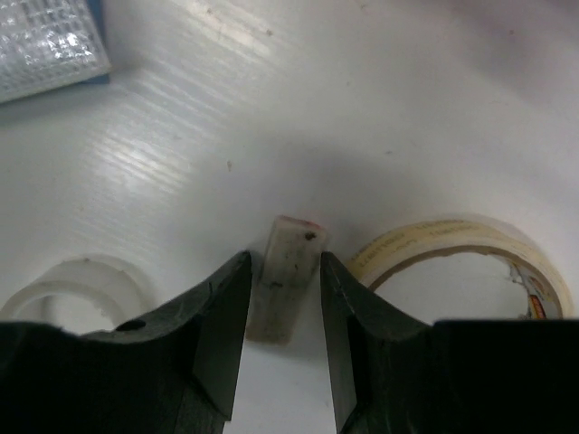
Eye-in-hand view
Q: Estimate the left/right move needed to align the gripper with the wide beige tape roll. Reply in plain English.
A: That's 0.049 m right.
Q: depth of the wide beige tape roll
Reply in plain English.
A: I'd say 0.141 m.
